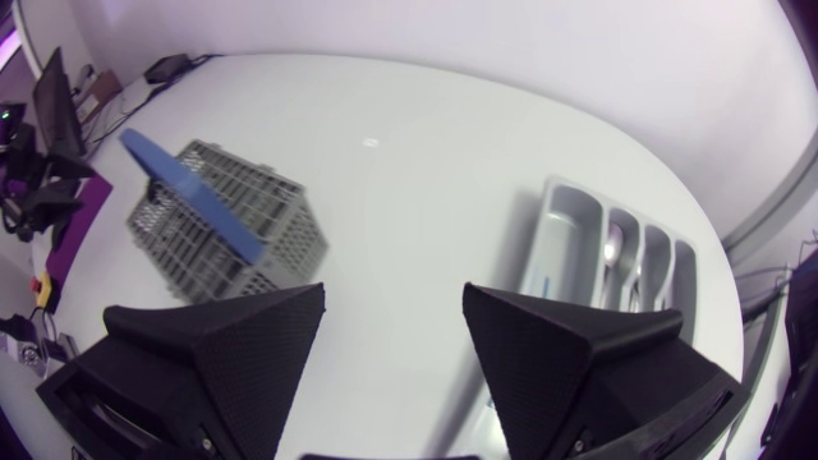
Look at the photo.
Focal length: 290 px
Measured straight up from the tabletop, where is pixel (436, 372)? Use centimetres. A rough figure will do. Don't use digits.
zero centimetres
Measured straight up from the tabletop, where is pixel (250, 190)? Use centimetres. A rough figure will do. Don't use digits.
twelve centimetres
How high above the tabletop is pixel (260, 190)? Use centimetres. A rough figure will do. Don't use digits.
twelve centimetres
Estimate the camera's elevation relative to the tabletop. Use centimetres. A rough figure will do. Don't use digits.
thirty-one centimetres
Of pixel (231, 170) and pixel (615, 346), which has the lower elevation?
pixel (231, 170)
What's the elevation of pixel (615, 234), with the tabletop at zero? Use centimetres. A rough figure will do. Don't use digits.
three centimetres
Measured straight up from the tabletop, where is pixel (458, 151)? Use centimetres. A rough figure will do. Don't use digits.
zero centimetres
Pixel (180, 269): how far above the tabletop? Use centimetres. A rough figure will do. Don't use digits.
twelve centimetres
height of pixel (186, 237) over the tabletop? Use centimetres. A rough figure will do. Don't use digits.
twelve centimetres
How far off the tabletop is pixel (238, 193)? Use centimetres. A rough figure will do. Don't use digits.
twelve centimetres
